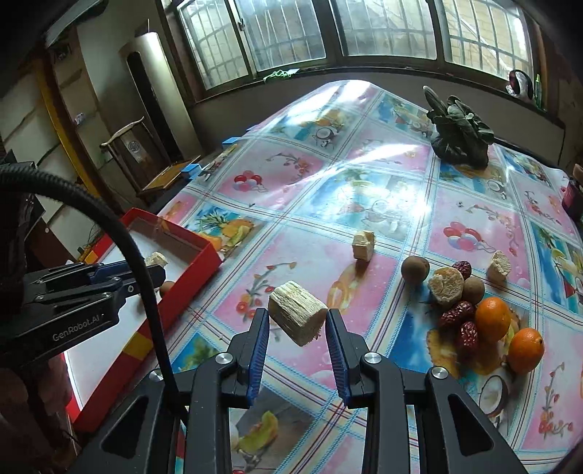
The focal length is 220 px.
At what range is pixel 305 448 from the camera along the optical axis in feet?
0.352

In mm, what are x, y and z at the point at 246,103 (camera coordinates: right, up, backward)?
(-342, 1127, -1319)

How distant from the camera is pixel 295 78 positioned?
1038mm

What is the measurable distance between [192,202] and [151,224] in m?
0.081

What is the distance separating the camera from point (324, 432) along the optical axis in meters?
0.113

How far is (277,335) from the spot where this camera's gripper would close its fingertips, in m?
0.048

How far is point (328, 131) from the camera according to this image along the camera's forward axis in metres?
0.343

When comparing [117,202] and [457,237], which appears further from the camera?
[117,202]

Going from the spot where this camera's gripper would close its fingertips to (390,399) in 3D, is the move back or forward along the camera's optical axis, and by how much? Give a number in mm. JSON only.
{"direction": "back", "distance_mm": 74}

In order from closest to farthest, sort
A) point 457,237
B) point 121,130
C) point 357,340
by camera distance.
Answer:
point 357,340 → point 457,237 → point 121,130

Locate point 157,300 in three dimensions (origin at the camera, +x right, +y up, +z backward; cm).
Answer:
(-14.7, -4.5, -20.9)

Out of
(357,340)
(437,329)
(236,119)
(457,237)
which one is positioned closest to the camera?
(357,340)

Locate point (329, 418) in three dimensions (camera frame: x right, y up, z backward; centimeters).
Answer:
(2.3, -10.4, -11.9)

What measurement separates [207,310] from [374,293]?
0.151m

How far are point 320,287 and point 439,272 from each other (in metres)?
0.099

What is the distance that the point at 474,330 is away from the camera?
0.115 metres

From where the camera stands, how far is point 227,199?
315 millimetres

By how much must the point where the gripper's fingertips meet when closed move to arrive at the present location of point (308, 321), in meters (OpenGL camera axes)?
(0.007, 0.004, 0.017)

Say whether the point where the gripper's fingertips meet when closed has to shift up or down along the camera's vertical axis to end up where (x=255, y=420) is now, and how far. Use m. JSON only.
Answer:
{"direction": "down", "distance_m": 0.077}

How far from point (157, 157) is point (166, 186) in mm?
517

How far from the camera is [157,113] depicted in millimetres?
1255

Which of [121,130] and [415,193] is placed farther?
[121,130]

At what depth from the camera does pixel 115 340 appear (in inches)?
7.11

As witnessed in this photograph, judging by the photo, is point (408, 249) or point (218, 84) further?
point (218, 84)

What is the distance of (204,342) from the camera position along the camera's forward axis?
176mm

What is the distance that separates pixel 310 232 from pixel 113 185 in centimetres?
203.3

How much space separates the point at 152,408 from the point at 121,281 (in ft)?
0.355
